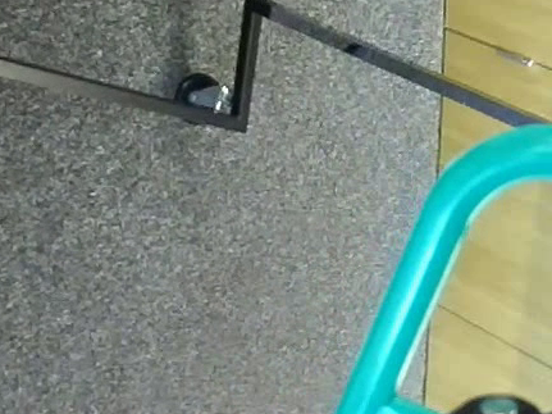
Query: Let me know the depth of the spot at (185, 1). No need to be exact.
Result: About 184 centimetres.
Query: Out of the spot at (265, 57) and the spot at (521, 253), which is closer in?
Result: The spot at (265, 57).
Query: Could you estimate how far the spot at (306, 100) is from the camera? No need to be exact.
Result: About 231 centimetres.
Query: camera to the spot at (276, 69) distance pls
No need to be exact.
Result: About 216 centimetres.
